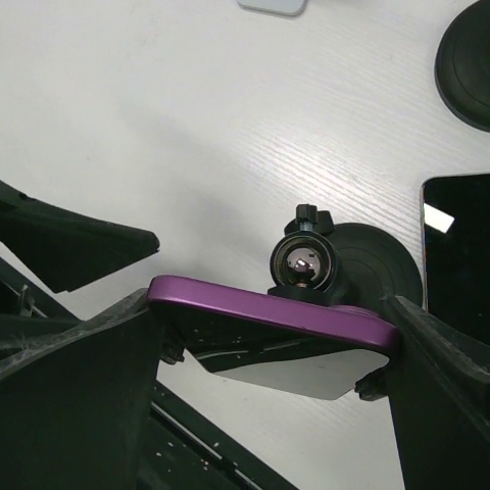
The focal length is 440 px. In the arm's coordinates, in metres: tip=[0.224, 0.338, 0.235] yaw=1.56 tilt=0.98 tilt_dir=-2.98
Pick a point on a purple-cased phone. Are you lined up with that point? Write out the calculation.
Purple-cased phone: pixel (284, 344)
Going straight down, the gripper lands at: (272, 297)
Error right in the picture ≈ 0.010 m
Error up in the picture ≈ -0.012 m
Picture right, in the arm's axes = (cos(yaw), sin(yaw)) = (cos(1.56), sin(1.56)) = (0.011, 1.000)
Picture up, in the arm's axes = (-sin(yaw), cos(yaw)) = (-1.000, 0.011)
Move = error right × picture right + error up × picture up = 0.010 × (0.011, 1.000) + (-0.012) × (-1.000, 0.011) = (0.012, 0.010) m
New position = tip + move = (0.224, 0.338) + (0.012, 0.010) = (0.236, 0.348) m
Length of the move = √(0.012² + 0.010²) = 0.016 m
Lined up (within 0.02 m)? 0.016 < 0.02, so yes
